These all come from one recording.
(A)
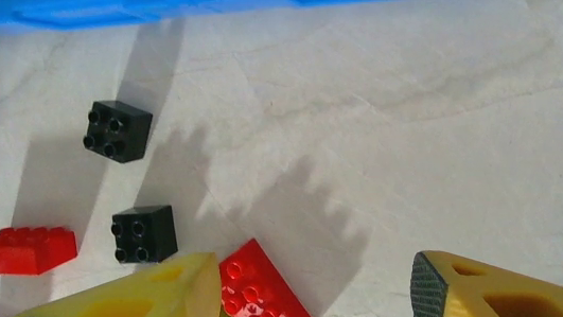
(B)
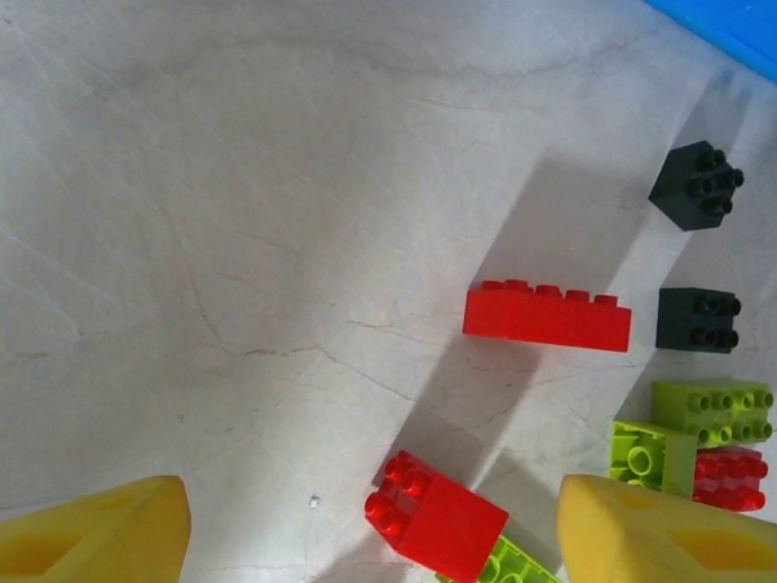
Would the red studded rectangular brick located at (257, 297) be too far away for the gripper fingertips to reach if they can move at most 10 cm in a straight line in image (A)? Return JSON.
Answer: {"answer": true}
